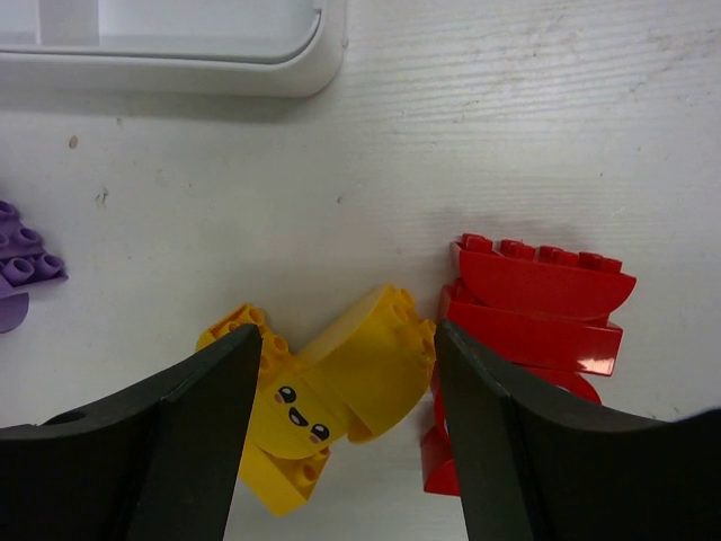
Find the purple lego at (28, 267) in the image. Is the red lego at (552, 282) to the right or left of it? right
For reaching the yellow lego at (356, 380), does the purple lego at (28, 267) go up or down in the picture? down
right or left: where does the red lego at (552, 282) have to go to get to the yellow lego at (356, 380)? left
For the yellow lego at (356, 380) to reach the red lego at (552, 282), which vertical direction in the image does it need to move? up
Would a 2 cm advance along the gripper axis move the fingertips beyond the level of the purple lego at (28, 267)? no
